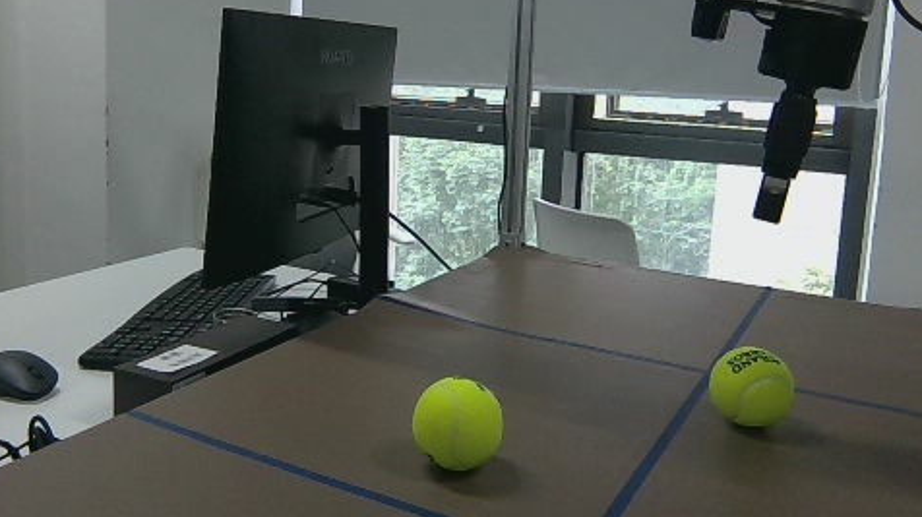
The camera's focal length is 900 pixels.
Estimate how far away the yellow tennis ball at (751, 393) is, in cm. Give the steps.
Real size ~ 6.4 cm
Opposite edges: (751, 347), (751, 425)
Apparent size = 425 - 347 = 78 px
Distance = focal length * real size / apparent size = 900 * 6.4 / 78 = 73.8 cm
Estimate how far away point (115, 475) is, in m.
0.646
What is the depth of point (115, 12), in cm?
228.4
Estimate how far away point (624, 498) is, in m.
0.644
